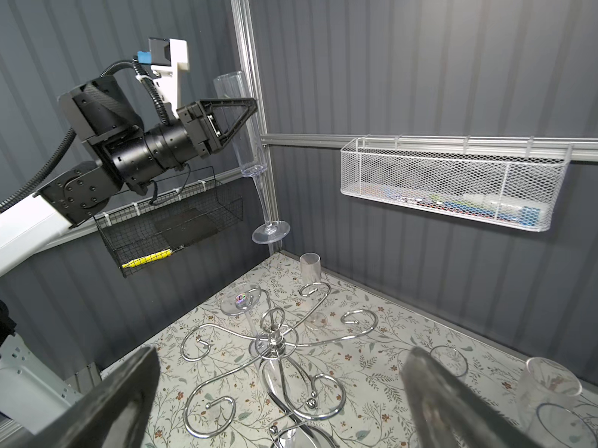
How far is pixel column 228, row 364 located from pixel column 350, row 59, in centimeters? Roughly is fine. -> about 82 centimeters
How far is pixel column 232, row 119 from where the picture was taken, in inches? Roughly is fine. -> about 14 inches
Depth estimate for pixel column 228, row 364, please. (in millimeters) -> about 668 millimeters
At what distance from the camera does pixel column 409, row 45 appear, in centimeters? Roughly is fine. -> about 56 centimeters
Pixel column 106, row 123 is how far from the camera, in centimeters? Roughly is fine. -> about 29 centimeters
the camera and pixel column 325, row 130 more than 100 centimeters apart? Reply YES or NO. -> NO
